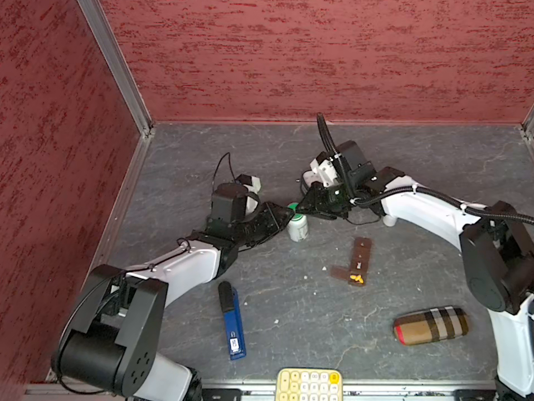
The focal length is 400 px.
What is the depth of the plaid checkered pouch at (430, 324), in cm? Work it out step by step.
True size ≈ 16.3 cm
Opposite edges: (393, 332), (468, 317)
Apparent size = √((468 − 393)² + (332 − 317)²) = 76 px
Distance from the camera = focal length × true size / apparent size = 400 × 16.3 / 76 = 85.8 cm
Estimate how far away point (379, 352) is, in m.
0.830
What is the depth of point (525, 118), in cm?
125.8
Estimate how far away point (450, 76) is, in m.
1.124
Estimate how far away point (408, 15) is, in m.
0.977
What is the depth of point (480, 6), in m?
0.962
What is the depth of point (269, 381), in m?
0.803
